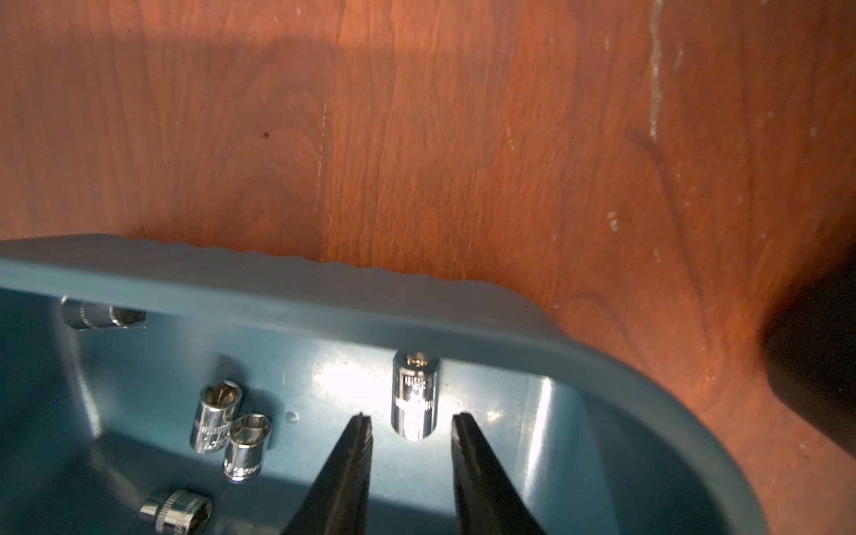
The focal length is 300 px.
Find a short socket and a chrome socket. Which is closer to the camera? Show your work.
Short socket: pixel (221, 394), depth ~ 12.9 cm
Chrome socket: pixel (414, 368), depth ~ 10.4 cm
Comparison: 10.4 < 12.9
Closer: chrome socket
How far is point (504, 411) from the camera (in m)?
0.119
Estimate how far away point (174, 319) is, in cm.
13.0
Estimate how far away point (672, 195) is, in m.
0.095
